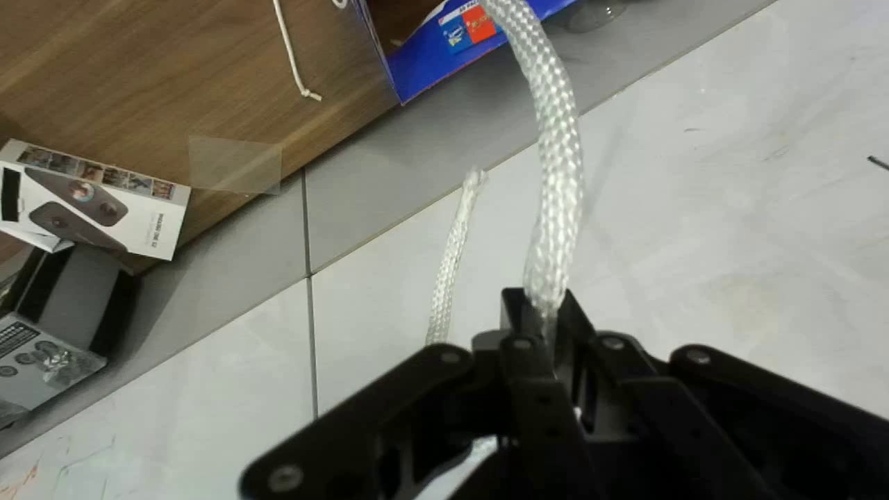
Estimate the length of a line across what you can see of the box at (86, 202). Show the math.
Actual size: about 12.4 cm
Edges: (76, 241), (97, 163)
Size in the image = sqrt((97 - 76)^2 + (241 - 163)^2) = 81 px
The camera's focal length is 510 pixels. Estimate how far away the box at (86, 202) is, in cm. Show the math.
Distance = focal length * actual size / size in the image = 510 * 12.4 / 81 = 78.1 cm
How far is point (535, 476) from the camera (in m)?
0.076
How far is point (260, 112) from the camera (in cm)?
77.3
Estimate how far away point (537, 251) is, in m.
0.155
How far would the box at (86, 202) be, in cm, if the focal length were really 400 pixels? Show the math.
Distance = focal length * actual size / size in the image = 400 * 12.4 / 81 = 61.2 cm
